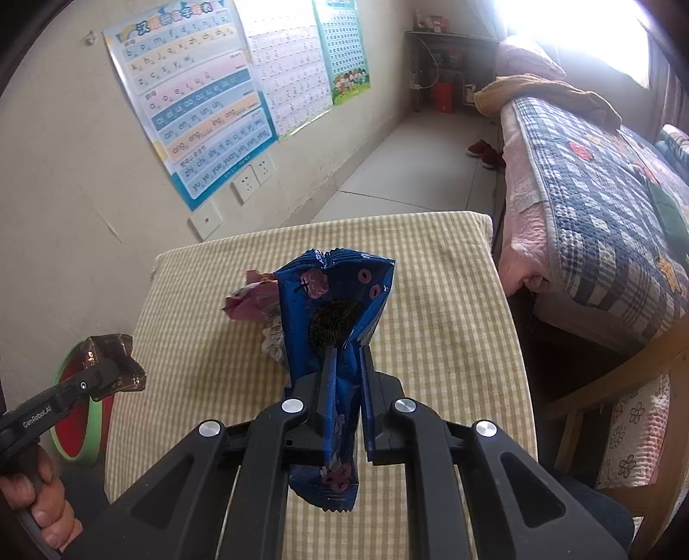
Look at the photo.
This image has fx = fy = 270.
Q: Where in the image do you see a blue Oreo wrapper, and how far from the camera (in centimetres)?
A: (339, 310), 12.2 centimeters
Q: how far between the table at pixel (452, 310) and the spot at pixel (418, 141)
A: 151.3 centimeters
